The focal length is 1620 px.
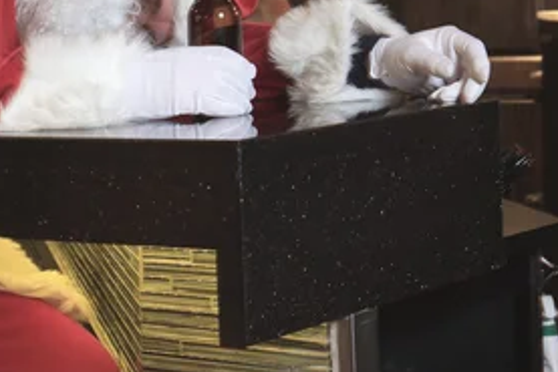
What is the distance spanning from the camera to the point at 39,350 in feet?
6.85

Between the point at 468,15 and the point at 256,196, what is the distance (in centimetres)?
448

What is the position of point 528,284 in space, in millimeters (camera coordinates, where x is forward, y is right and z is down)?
(2325, 354, 140)

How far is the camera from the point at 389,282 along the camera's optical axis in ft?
5.55

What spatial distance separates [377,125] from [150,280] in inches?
16.9

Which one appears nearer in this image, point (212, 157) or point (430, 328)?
point (212, 157)

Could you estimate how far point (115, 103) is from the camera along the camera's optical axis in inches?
68.5

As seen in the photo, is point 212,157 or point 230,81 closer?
point 212,157

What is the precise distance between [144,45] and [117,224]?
0.29 meters

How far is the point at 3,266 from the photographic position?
84.5 inches

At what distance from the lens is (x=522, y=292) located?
234 cm

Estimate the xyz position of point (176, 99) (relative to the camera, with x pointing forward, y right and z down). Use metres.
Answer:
(1.75, -0.11, -0.09)

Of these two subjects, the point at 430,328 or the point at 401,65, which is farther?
the point at 430,328

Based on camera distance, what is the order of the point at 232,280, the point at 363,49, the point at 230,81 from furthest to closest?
the point at 363,49 → the point at 230,81 → the point at 232,280

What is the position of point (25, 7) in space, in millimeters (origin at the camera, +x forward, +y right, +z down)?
(1971, -310, -219)

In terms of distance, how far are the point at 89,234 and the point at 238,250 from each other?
8.0 inches

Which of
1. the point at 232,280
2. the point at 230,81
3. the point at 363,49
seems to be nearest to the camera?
the point at 232,280

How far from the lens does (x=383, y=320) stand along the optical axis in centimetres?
236

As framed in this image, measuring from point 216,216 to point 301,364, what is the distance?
372mm

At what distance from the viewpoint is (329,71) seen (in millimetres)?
2062

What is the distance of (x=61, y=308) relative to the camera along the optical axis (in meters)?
2.21

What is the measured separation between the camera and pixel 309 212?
1557 millimetres

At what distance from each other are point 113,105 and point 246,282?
0.35 meters
